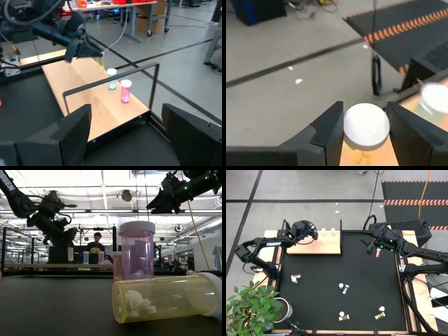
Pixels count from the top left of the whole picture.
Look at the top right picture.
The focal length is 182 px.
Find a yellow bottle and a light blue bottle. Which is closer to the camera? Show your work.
Yellow bottle: at (366, 126), depth ≈ 9.5 cm
Light blue bottle: at (437, 102), depth ≈ 13.7 cm
Depths: 9.5 < 13.7
Closer: yellow bottle
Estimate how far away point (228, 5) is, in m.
2.179
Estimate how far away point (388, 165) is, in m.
0.161
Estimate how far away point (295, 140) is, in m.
0.062
